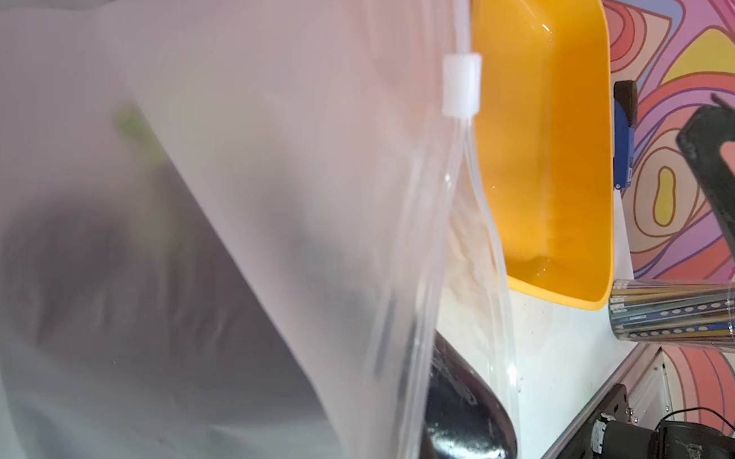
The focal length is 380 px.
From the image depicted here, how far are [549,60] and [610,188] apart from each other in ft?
0.577

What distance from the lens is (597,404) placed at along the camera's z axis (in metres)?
0.462

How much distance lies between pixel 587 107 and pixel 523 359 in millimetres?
278

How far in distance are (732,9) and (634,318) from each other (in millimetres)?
442

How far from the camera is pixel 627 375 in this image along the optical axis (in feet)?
1.729

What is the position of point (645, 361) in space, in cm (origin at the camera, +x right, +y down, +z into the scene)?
(44.7, 19.8, 57.3)

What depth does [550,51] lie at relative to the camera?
45.0 cm

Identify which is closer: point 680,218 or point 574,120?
point 574,120

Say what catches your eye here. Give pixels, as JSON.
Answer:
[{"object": "white slider", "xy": [462, 83]}]

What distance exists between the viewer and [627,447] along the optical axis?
15.98 inches

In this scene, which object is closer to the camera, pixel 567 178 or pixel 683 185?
pixel 567 178

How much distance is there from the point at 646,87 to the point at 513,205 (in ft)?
1.381

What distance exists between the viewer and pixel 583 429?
1.400ft

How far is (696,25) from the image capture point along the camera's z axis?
1.724 ft

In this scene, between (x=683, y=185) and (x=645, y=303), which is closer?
(x=645, y=303)

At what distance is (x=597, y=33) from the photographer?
0.419 m

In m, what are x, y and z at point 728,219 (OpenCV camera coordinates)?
(0.149, -0.004, 0.142)

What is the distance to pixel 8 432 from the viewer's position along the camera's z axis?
156mm
